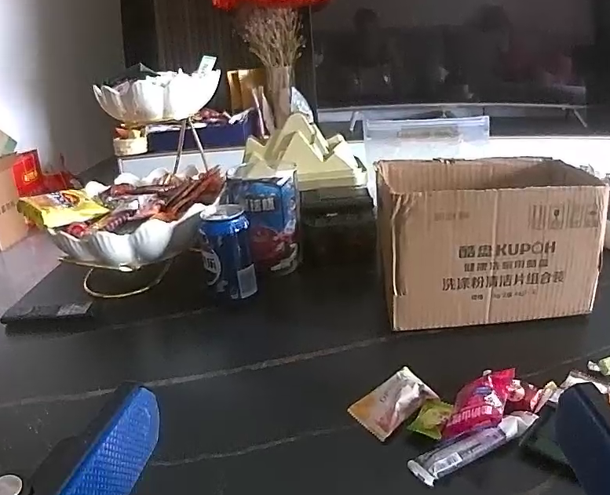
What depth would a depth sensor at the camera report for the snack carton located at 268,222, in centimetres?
61.5

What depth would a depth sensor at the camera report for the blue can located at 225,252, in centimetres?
55.4

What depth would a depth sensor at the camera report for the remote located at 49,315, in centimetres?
57.3

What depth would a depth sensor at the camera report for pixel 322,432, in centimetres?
37.6

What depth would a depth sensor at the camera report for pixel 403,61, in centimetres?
175.8

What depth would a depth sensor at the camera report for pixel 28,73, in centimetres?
250.4

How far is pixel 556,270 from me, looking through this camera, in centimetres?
44.6

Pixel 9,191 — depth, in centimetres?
212.8

